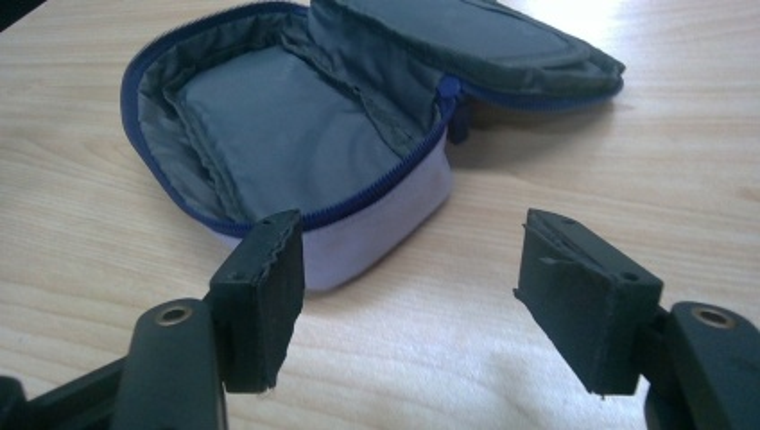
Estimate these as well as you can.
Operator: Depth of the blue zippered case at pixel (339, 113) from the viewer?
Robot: 23.0 centimetres.
